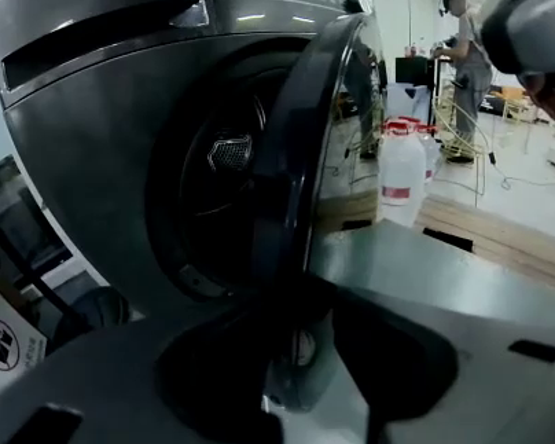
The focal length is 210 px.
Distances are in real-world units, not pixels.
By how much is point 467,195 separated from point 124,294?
197.7 cm

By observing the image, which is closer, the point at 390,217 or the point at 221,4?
the point at 221,4

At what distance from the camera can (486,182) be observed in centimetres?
130.3

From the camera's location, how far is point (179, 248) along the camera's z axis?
0.851 ft

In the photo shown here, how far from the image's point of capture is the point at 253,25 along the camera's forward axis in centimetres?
16.6

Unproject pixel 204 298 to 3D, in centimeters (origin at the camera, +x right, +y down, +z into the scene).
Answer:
(-11.5, 12.2, 32.0)

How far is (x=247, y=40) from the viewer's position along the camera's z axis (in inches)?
6.80

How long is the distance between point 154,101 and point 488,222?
1.545m

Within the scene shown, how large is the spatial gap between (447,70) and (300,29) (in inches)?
108.80

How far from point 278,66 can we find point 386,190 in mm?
823

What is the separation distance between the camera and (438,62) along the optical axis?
4.844ft

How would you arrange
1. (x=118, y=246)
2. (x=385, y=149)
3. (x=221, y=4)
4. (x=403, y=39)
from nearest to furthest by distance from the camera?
(x=221, y=4) → (x=118, y=246) → (x=385, y=149) → (x=403, y=39)

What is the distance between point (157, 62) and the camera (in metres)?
0.142

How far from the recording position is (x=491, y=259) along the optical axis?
669 millimetres

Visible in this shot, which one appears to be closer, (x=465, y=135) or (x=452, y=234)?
(x=452, y=234)

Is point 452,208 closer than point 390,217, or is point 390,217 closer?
point 390,217

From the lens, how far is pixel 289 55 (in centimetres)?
21.8

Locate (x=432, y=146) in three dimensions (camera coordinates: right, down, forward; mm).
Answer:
(957, -447, 1015)

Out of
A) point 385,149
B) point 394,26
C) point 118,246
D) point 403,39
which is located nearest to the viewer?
point 118,246

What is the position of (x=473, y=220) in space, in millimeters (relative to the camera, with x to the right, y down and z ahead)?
(1135, 36, 913)

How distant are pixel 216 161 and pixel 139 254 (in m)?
0.142

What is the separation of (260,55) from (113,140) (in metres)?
0.181

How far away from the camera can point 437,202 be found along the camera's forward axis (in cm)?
113.4
